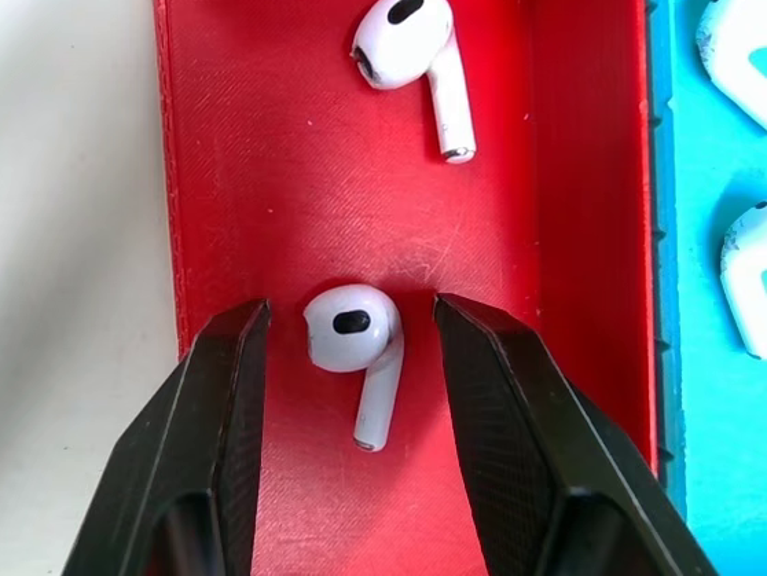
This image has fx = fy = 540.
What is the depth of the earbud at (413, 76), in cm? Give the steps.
Actual span ≈ 1.8 cm
Edges: (371, 85), (462, 67)
Span in pixels = √((462 - 371)² + (85 - 67)²) = 93 px
Distance = focal length × actual span / span in pixels = 540 × 1.8 / 93 = 10.5 cm
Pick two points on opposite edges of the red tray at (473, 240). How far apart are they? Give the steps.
Actual span ≈ 8.6 cm
Edges: (174, 249), (649, 236)
Span in pixels = √((649 - 174)² + (249 - 236)²) = 475 px
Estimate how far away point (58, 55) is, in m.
0.11
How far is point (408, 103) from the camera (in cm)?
11.1
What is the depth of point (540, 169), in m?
0.11
